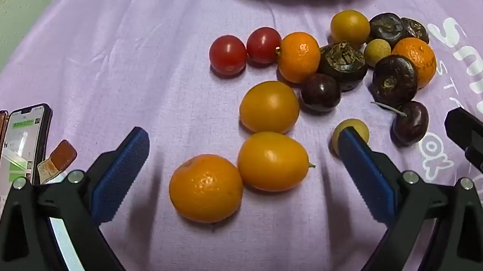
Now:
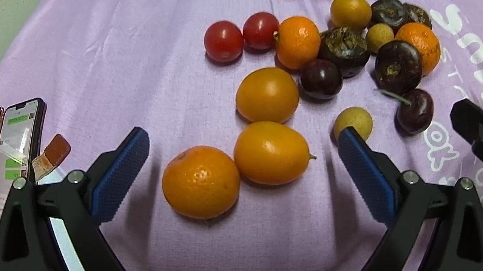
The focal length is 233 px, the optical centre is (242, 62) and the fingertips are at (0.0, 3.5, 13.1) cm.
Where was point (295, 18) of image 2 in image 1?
[297, 34]
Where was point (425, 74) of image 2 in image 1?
[421, 87]
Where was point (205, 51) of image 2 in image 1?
[210, 64]
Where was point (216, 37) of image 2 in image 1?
[221, 51]
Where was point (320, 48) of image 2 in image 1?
[320, 62]
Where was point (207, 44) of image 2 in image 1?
[212, 57]
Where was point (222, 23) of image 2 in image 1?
[227, 38]
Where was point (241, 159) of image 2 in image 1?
[244, 167]
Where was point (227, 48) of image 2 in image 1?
[231, 62]
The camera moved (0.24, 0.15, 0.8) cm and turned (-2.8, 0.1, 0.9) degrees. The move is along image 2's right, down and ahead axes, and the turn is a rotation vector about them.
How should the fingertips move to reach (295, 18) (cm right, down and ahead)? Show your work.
In image 1: (297, 34)
Lens distortion: small
With the camera's turn undone = (297, 34) rotated by (2.8, -0.1, -0.9) degrees = (296, 22)
Shift in y = 22 - 18 = 4 px, too small to triangulate
Depth ~ 15.9 cm
Right of the camera = (x - centre x) * depth / focal length = (295 - 242) * 15.9 / 233 = 3.6 cm
Down from the camera = (y - centre y) * depth / focal length = (18 - 62) * 15.9 / 233 = -3.0 cm
Offset = (right, down, depth) - fingertips = (3.6, -3.0, 15.9) - (0.0, 3.5, 13.1) = (3.6, -6.5, 2.8) cm
Would closing now pinch that exact spot? no
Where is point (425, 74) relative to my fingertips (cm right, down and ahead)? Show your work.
In image 1: (421, 87)
Lens distortion: too large to triangulate
Depth ~ 14.6 cm
Right of the camera ~ 14.9 cm
Down from the camera ~ 1.0 cm
Offset = (right, down, depth) - fingertips = (14.9, 1.0, 14.6) - (0.0, 3.5, 13.1) = (14.9, -2.5, 1.5) cm
Would closing now pinch that exact spot? no
